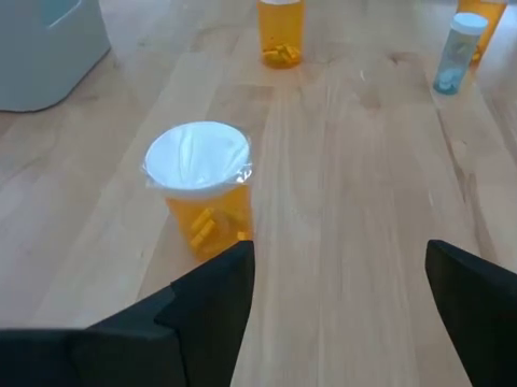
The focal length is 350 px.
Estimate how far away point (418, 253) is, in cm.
20.2
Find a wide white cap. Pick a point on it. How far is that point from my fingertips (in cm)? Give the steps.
Where the fingertips would meet: at (343, 258), depth ≈ 11.0 cm
Wide white cap: at (470, 23), depth ≈ 26.8 cm
Forward = object depth - fingertip depth = 26.8 - 11.0 = 15.8 cm
Right of the fingertips ≈ 11.3 cm
Down from the fingertips ≈ -15.4 cm
Distance = sqrt(forward^2 + right^2 + down^2) = sqrt(15.8^2 + 11.3^2 + (-15.4)^2) = 24.8 cm
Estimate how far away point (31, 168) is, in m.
0.232
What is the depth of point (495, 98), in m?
0.309
